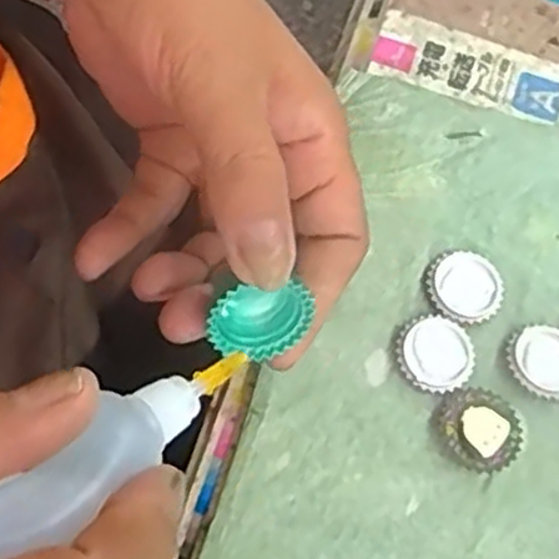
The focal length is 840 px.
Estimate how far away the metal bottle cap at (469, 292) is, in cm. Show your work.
Edges: (424, 287), (504, 287)
Real size ≈ 3.0 cm
Apparent size = 504 − 424 = 80 px
Distance = focal length × real size / apparent size = 840 × 3.0 / 80 = 31.5 cm
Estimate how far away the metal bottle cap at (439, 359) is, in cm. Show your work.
Edges: (394, 354), (475, 354)
Real size ≈ 2.9 cm
Apparent size = 475 − 394 = 81 px
Distance = focal length × real size / apparent size = 840 × 2.9 / 81 = 30.1 cm
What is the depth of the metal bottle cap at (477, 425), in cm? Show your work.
Edges: (445, 396), (511, 462)
Real size ≈ 3.3 cm
Apparent size = √((511 − 445)² + (462 − 396)²) = 93 px
Distance = focal length × real size / apparent size = 840 × 3.3 / 93 = 29.8 cm
